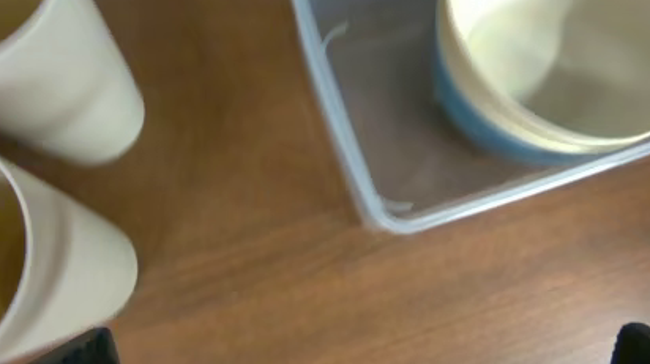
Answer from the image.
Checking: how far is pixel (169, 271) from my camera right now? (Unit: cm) 34.2
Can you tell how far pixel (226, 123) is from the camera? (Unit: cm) 36.6
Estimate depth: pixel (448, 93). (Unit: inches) 13.0
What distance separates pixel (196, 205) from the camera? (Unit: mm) 353
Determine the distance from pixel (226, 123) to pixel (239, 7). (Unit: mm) 92
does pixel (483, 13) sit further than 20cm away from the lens yes
